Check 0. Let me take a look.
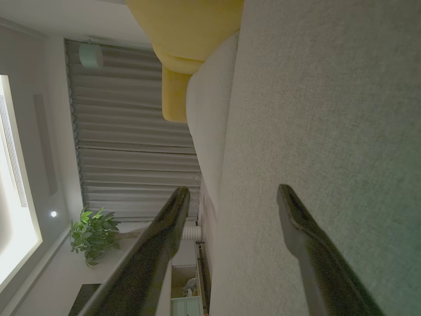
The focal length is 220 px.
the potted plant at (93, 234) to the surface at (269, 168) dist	3.58 metres
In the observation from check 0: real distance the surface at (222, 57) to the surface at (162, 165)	3.49 metres
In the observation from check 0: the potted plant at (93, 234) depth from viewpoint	3.15 metres
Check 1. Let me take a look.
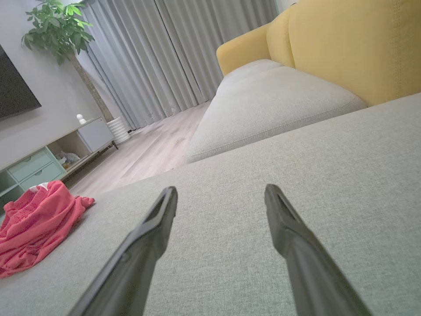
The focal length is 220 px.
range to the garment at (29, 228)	0.39 metres
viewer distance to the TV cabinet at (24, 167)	1.96 metres
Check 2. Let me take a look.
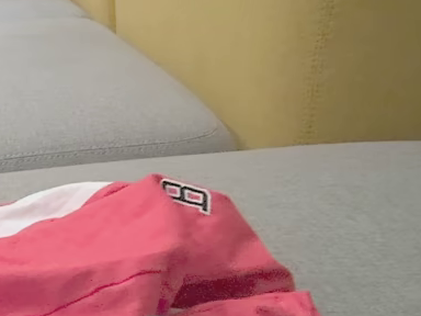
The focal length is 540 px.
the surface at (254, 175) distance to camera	0.43 metres
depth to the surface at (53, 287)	0.18 metres
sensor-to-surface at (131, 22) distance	1.41 metres
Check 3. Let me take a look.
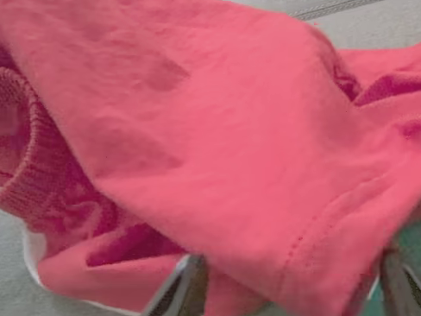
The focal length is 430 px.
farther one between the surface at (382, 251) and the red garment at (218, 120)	the red garment at (218, 120)
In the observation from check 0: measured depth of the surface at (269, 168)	0.20 metres
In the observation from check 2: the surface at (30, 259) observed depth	0.20 metres
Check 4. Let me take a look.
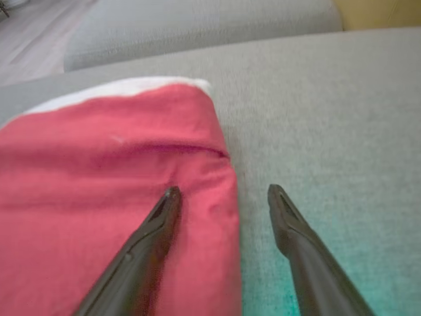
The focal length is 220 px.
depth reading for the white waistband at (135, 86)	0.12 metres
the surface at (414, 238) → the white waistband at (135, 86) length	0.16 metres
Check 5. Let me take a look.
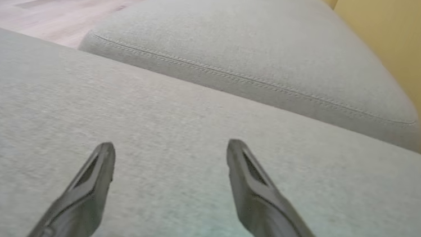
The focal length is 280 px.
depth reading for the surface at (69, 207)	0.07 metres
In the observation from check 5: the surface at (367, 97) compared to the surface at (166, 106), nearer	the surface at (166, 106)
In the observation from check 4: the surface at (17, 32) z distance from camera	1.85 metres
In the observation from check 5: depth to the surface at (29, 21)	1.31 metres
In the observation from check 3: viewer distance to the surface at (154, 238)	0.16 metres
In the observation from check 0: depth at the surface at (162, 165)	4.00 metres
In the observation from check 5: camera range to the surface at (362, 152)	0.22 metres
